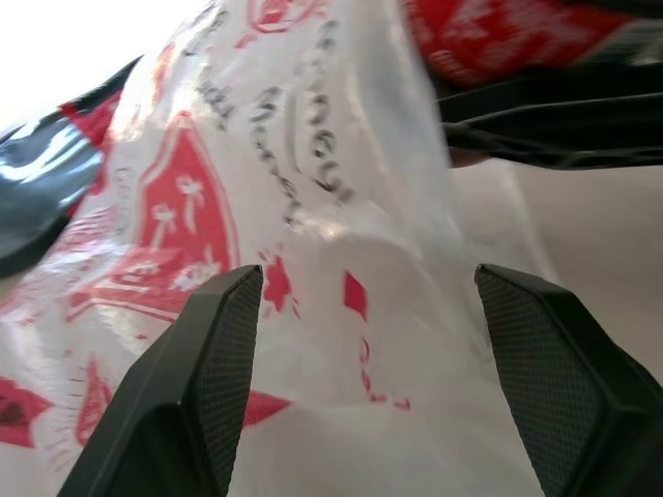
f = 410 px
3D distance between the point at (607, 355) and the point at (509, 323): 0.9 inches
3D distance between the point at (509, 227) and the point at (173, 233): 6.9 inches
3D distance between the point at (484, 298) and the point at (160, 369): 2.9 inches
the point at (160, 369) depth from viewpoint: 2.4 inches
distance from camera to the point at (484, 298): 3.8 inches
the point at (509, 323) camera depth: 3.3 inches
